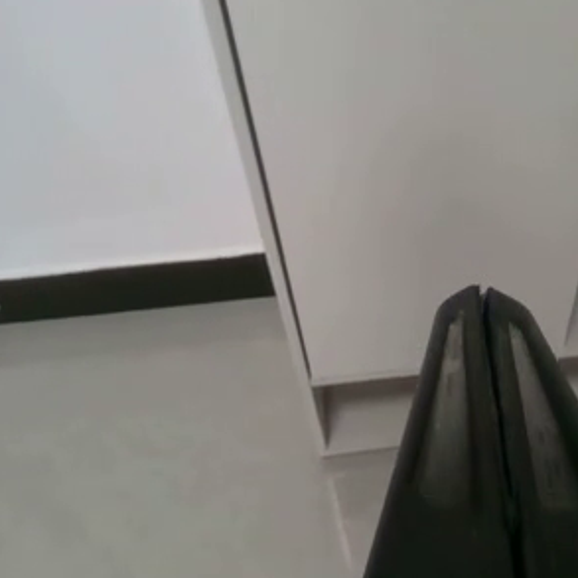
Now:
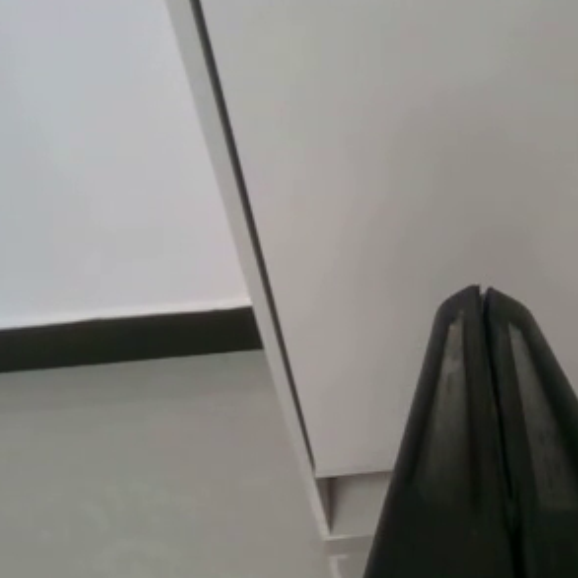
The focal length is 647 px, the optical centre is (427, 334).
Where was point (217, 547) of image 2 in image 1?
[227, 465]
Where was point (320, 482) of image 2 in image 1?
[317, 392]
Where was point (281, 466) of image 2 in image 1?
[282, 396]
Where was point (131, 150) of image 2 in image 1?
[143, 105]
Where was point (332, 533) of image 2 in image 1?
[328, 448]
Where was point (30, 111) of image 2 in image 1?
[54, 69]
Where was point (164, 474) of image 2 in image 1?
[176, 405]
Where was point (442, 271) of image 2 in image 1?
[418, 172]
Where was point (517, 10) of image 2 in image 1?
out of view
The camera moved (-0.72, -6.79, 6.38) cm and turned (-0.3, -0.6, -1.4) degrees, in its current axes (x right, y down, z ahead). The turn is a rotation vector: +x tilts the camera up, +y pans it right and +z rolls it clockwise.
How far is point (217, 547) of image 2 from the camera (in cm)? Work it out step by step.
Match in image 1: (227, 465)
Lens distortion: small
Corrected for the turn = (227, 465) rotated by (0.3, 0.6, 1.4) degrees = (232, 456)
Parallax in y = 456 - 547 = -91 px
Pixels from centre = 456 - 334 = 122 px
Depth = (focal length * move down - pixels from centre * move ahead) / parallax = (647 * (-6.79) - 122 * 6.38) / (-91) = (-4393.13 - 778.36) / (-91) = -5171.49 / (-91) = 56.8 cm
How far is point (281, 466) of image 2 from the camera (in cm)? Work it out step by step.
Match in image 1: (282, 396)
Lens distortion: small
Corrected for the turn = (282, 396) rotated by (0.3, 0.6, 1.4) degrees = (288, 389)
Parallax in y = 389 - 466 = -77 px
Pixels from centre = 389 - 334 = 55 px
Depth = (focal length * move down - pixels from centre * move ahead) / parallax = (647 * (-6.79) - 55 * 6.38) / (-77) = (-4393.13 - 350.9) / (-77) = -4744.03 / (-77) = 61.6 cm
